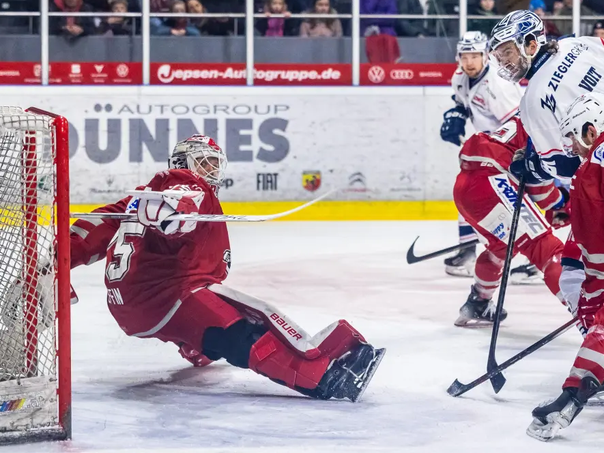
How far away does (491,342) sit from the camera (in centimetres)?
866

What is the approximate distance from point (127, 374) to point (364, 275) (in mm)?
4780

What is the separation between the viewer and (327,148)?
1870 centimetres

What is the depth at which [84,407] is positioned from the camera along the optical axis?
315 inches

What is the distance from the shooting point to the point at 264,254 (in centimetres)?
1516

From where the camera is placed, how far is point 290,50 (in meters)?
19.3

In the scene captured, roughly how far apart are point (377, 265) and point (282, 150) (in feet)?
14.1

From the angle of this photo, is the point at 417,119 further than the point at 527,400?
Yes

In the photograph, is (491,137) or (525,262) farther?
(525,262)

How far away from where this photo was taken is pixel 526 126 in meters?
8.99

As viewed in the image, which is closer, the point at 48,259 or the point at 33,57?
the point at 48,259

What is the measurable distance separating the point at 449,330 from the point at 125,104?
24.9 ft

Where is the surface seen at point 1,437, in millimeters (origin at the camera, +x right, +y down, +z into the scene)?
(-734, 515, 6971)

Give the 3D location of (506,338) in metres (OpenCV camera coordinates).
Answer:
(0.75, 0.41, 10.53)

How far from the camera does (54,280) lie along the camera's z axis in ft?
23.0

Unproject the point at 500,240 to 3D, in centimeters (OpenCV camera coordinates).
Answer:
(77, 5, 1107)

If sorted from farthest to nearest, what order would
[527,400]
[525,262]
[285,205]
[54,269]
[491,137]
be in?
[285,205] > [525,262] > [491,137] > [527,400] > [54,269]

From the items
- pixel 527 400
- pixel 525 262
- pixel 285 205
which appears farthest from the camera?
pixel 285 205

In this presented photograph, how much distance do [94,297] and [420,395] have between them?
411 cm

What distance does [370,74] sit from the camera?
19.3 metres

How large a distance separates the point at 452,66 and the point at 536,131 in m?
10.5

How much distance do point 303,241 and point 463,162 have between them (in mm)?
5039

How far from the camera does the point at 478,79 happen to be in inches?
526
